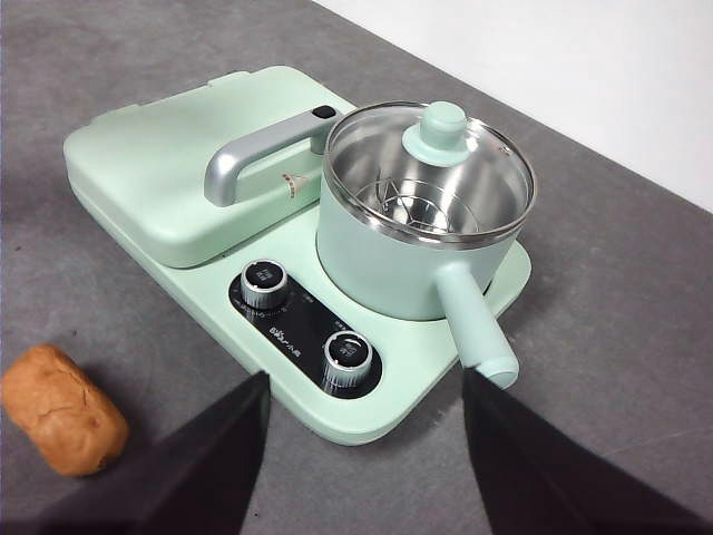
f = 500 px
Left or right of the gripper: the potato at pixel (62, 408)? left
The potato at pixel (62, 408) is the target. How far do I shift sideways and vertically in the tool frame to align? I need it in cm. left: 18.2 cm, down: 11.7 cm
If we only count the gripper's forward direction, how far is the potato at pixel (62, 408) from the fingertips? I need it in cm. 14.8 cm
